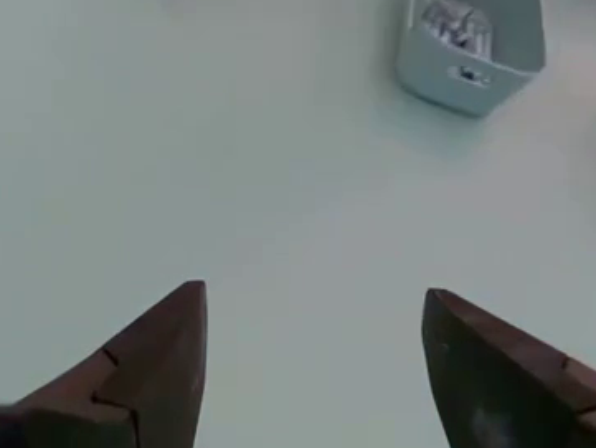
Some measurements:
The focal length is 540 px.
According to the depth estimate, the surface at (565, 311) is 37.4 cm from the camera.
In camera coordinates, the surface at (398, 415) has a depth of 30.0 cm.
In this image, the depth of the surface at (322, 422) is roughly 28.5 cm.
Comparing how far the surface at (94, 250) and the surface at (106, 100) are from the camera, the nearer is the surface at (94, 250).
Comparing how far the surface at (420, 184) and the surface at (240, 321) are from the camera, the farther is the surface at (420, 184).
